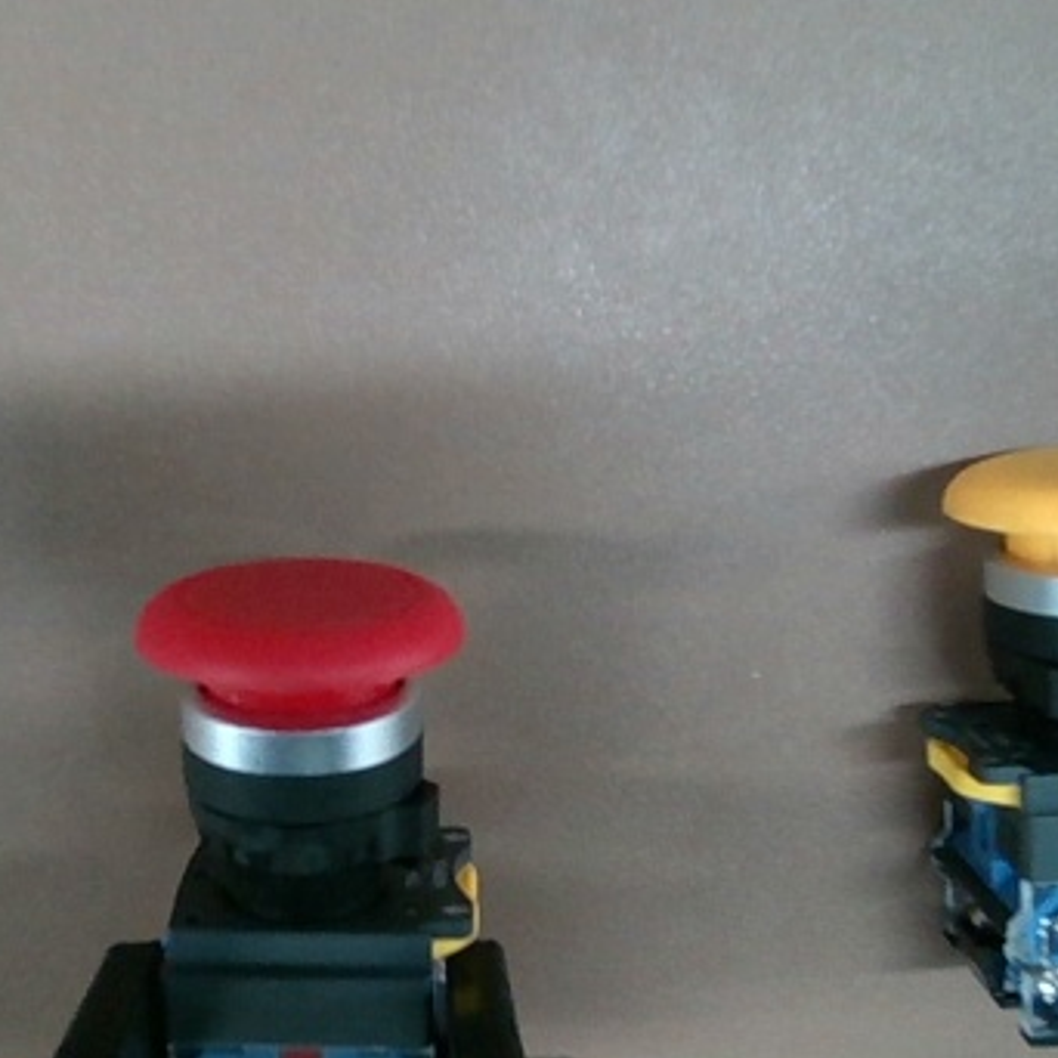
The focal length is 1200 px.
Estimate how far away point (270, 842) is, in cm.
13.6
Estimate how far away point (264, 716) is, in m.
0.14
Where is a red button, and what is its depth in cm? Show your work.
Position in the image: (307, 641)
Endpoints: (137, 643), (459, 643)
Apparent size = 459 - 137 = 322 px
Physical size ≈ 3.7 cm
Distance = focal length * physical size / apparent size = 1200 * 3.7 / 322 = 13.8 cm
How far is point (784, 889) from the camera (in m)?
0.18
